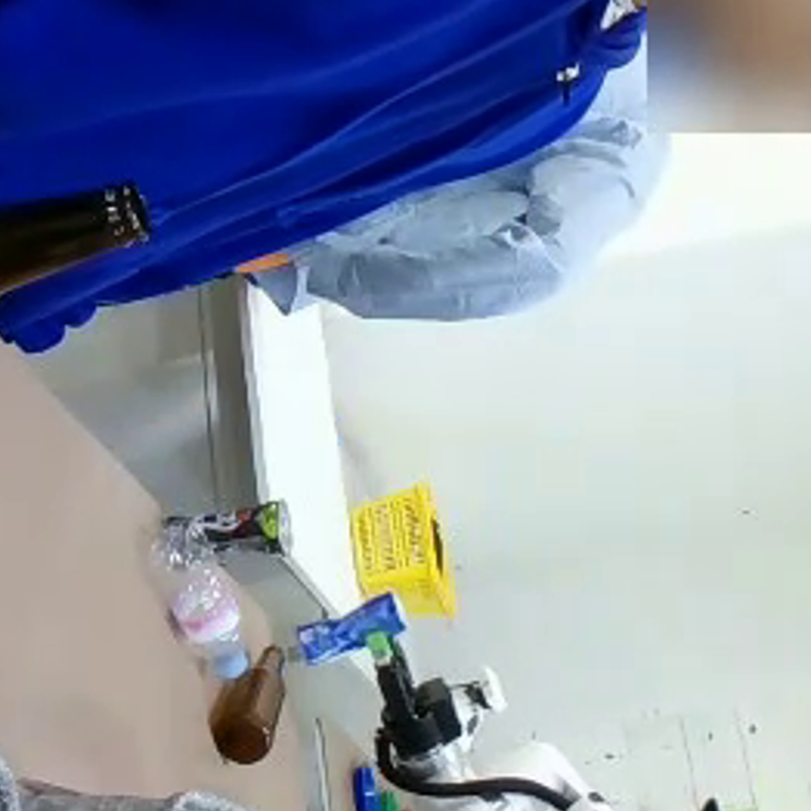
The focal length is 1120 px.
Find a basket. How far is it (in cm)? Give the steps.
Pixel: (394, 530)
Opposite edges: (385, 498), (415, 615)
Span in pixels = √((415 − 385)² + (615 − 498)²) = 121 px
True span ≈ 27.0 cm
Depth = focal length × true span / span in pixels = 1120 × 27.0 / 121 = 249.9 cm
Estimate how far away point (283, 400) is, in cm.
162.3
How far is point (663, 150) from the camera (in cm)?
126.0
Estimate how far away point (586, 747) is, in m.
3.832
